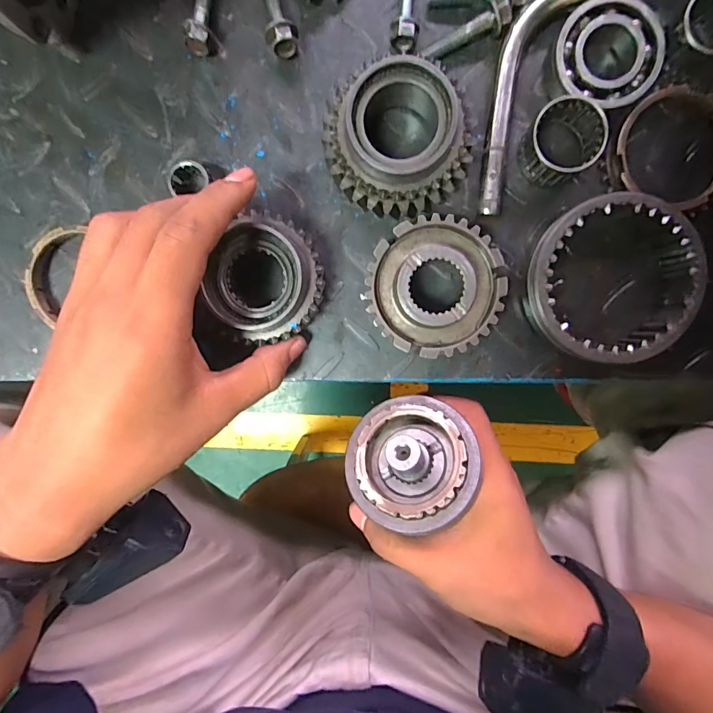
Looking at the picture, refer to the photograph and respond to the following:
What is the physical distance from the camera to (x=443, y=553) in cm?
21.7

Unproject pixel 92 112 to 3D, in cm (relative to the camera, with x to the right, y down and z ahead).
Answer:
(-14.2, -13.1, 23.2)

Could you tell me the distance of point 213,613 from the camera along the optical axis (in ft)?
1.11

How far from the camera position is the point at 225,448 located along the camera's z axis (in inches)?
37.78

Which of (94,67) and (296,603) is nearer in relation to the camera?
(94,67)

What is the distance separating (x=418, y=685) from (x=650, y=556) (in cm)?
19.8

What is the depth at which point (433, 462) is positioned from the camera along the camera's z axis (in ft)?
0.71

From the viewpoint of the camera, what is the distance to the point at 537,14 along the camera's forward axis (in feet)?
0.68

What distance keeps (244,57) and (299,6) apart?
0.125 feet

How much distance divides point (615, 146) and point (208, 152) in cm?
21.1

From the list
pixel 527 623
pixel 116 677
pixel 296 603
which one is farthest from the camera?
pixel 296 603

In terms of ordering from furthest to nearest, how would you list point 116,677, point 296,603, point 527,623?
point 296,603
point 116,677
point 527,623

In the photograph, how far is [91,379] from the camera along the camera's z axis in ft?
0.53

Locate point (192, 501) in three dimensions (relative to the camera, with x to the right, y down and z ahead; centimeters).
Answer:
(-13.7, 12.1, 35.3)

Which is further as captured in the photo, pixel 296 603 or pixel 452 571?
pixel 296 603

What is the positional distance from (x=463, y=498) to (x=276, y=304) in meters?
0.13

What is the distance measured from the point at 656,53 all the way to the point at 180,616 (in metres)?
0.46

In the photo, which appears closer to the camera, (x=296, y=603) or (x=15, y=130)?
(x=15, y=130)

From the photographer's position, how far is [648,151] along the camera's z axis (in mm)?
223

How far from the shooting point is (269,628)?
1.215 feet

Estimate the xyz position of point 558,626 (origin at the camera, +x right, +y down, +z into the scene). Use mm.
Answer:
(103, 139, 214)

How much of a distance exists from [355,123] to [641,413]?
30.8 cm

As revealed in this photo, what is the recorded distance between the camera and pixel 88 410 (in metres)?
0.16
